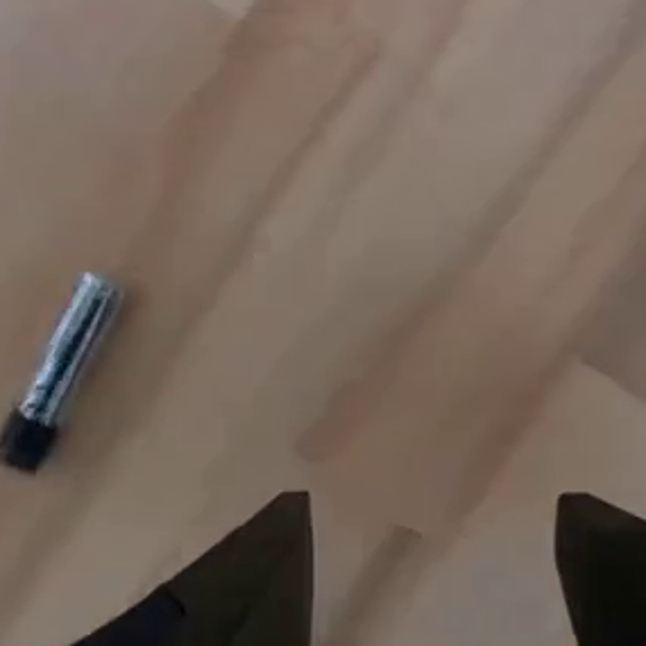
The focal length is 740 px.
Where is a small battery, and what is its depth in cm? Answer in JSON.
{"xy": [32, 425], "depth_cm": 15.2}
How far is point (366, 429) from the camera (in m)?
0.159
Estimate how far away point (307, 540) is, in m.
0.095
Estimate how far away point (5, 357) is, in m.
0.153
